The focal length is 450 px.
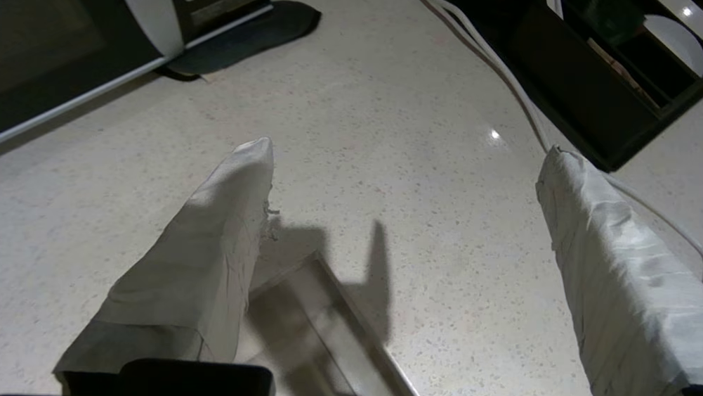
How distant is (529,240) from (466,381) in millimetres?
144

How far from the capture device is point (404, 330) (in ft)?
1.281

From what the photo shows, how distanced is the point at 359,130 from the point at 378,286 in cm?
15.5

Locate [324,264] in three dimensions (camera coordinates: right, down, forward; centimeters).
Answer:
(-2.4, 5.9, 40.3)

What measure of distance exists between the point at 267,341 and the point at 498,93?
1.130 feet

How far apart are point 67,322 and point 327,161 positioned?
254 mm

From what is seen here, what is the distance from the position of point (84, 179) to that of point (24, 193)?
0.049 m

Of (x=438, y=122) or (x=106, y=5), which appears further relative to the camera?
(x=438, y=122)

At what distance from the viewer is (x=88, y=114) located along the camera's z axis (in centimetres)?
43.0

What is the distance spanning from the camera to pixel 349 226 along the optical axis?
1.366ft

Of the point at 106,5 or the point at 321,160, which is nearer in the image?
the point at 106,5

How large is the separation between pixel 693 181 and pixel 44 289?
2.060 ft

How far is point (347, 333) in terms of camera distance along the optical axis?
1.266 ft

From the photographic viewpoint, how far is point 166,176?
0.417 m

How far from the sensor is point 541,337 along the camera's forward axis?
0.400 metres

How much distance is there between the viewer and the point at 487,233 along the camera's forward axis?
42.9cm

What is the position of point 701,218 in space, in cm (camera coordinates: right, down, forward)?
(36.1, 2.1, 45.2)

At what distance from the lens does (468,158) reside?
453 millimetres

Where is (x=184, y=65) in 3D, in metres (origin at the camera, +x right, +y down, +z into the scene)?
(-0.161, -0.128, 0.433)

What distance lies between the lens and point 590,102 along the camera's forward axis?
43.6cm
